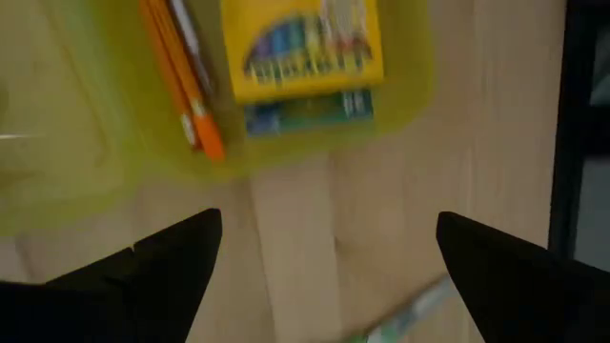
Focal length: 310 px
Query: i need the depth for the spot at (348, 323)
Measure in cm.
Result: approx. 22.4 cm
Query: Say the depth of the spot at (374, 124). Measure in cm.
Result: approx. 18.6 cm
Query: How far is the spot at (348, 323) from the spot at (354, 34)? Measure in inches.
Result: approx. 7.6 in
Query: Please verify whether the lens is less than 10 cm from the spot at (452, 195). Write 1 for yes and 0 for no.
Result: 0
